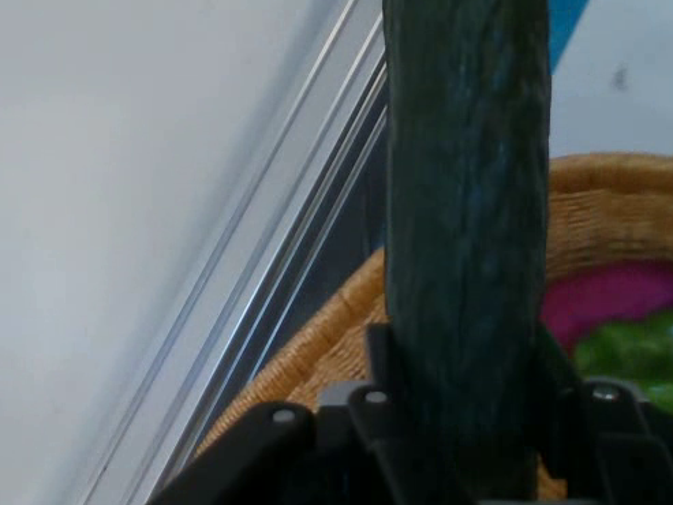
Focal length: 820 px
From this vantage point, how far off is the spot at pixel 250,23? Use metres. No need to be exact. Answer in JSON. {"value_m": 0.58}
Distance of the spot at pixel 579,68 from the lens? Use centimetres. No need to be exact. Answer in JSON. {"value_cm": 50}
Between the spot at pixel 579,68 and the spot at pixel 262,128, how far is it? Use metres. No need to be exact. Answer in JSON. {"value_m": 0.23}
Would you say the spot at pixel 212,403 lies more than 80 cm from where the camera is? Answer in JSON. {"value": false}
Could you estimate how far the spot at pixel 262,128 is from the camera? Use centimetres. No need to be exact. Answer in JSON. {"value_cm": 62}
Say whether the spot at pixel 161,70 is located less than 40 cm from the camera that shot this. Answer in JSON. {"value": false}
